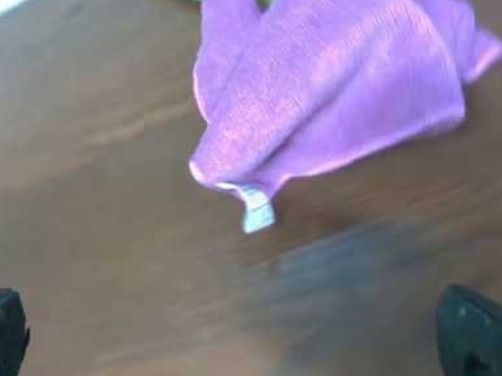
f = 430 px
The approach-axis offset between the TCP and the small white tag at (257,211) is 13.0 cm.
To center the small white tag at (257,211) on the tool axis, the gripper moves 1.7 cm to the right and 4.9 cm down.
